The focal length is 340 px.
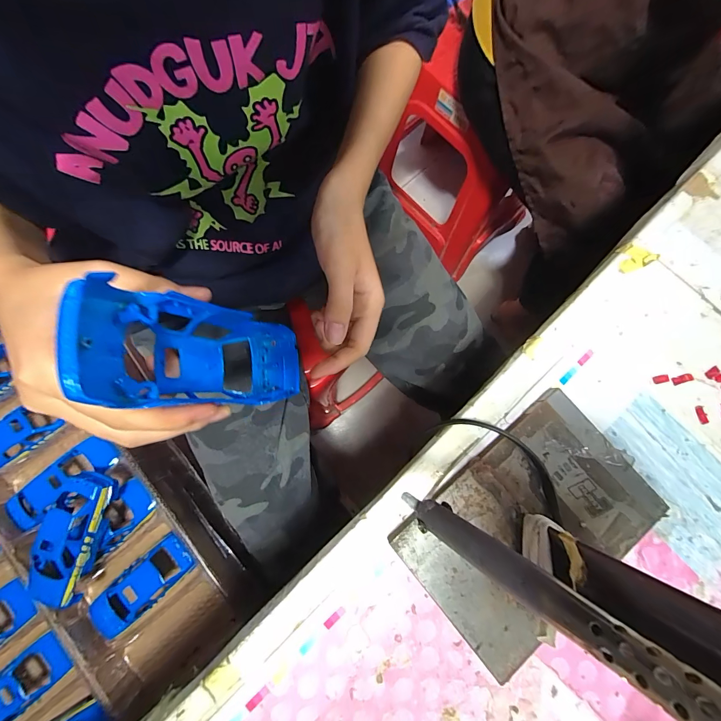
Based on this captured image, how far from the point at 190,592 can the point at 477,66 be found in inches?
31.63

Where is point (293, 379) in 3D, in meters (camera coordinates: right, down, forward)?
(-0.046, 0.013, 0.235)

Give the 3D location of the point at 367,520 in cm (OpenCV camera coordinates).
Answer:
(0.4, 10.3, 21.9)

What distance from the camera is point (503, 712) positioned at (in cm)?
19.8

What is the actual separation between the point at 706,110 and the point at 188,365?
0.854m

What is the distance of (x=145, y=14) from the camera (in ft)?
0.597

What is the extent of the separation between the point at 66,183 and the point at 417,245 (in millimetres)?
360

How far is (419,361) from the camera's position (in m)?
0.465

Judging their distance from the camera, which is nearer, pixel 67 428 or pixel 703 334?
pixel 703 334

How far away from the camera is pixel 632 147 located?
50.1cm

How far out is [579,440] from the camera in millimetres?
219

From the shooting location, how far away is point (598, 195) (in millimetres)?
506

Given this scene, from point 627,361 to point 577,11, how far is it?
43.6 cm

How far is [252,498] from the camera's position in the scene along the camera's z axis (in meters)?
0.401

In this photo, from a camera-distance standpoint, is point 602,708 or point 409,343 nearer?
point 602,708

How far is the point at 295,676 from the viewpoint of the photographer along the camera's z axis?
198mm

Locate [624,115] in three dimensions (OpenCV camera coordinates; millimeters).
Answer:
(367, -340, 474)

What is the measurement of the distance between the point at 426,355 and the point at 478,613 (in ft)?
0.979

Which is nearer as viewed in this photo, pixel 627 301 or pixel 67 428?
pixel 627 301

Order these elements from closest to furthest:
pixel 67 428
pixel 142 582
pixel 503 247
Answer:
pixel 142 582, pixel 67 428, pixel 503 247

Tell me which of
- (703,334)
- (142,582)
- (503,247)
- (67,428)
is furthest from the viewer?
(503,247)

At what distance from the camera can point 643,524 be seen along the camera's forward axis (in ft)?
0.691
